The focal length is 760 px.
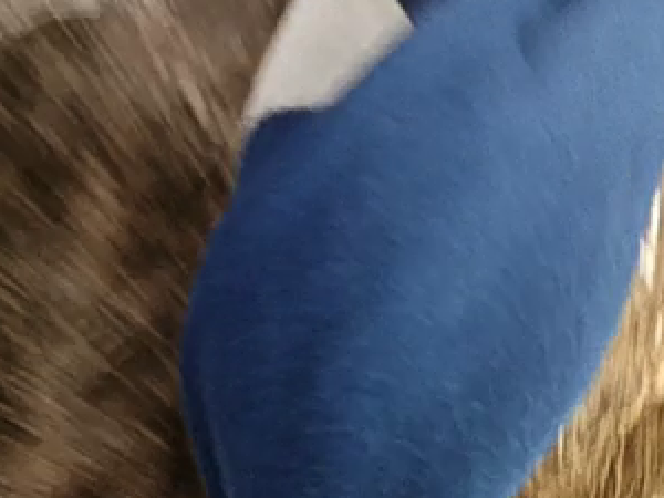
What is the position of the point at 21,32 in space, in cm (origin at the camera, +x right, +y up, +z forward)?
(-10.4, 7.2, 23.3)

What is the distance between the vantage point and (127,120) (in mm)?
246

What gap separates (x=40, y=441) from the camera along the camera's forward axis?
20.3cm

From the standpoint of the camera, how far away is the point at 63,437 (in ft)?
0.676

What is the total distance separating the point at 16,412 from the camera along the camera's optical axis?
0.201m

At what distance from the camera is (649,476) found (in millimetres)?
334

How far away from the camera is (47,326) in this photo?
0.701ft

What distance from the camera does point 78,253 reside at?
0.739 ft

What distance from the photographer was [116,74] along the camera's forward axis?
0.249 metres

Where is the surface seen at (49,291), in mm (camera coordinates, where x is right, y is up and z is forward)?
(-84, -13, 217)

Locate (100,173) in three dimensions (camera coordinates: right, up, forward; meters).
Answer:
(-0.074, 0.024, 0.236)

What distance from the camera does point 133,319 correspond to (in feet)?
0.749

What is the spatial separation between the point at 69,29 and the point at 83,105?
0.096 feet

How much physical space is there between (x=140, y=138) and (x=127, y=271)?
0.047 m
